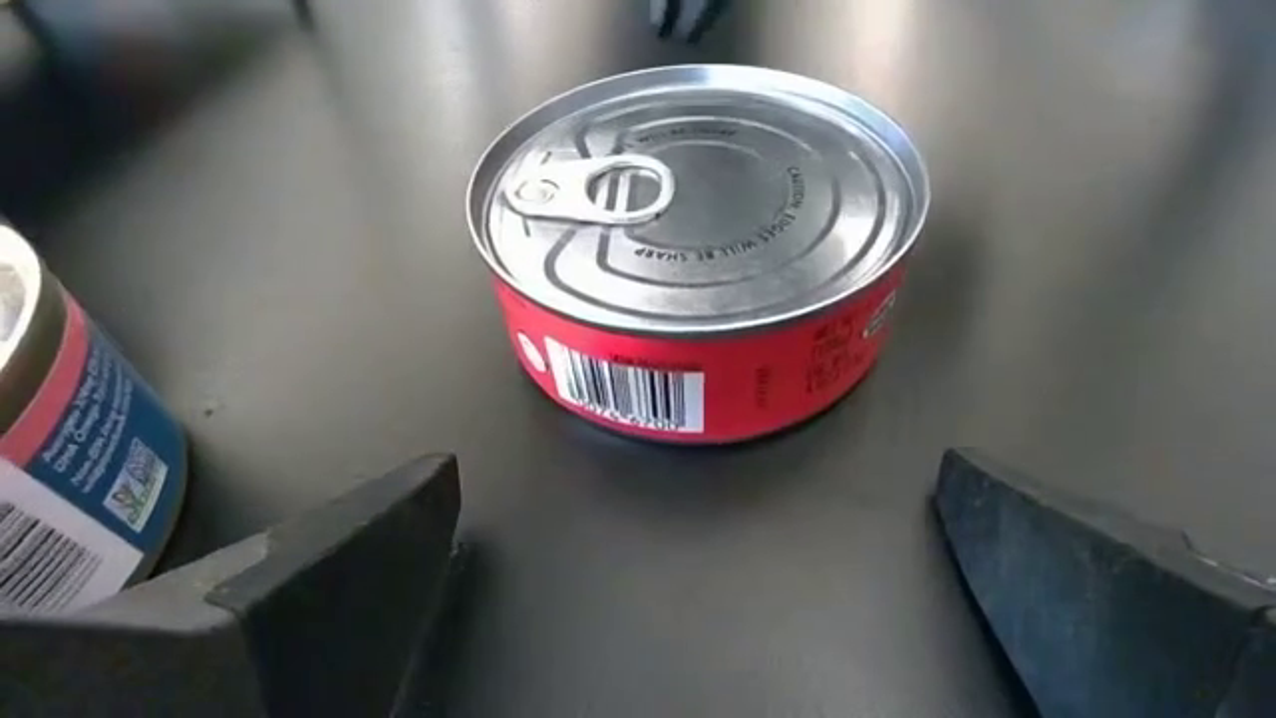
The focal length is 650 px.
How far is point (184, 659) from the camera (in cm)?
5.1
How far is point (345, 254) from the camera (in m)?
0.165
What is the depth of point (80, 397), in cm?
9.5
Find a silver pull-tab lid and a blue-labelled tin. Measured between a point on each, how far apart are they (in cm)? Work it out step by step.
Silver pull-tab lid: at (696, 252), depth ≈ 11.1 cm
Blue-labelled tin: at (58, 459), depth ≈ 8.9 cm
Gap in the image plane ≈ 9.7 cm
Depth gap = 11.1 - 8.9 = 2.2 cm
Straight-line distance = √(gap in the image plane² + depth gap²) = √(9.7² + 2.2²) = 9.9 cm
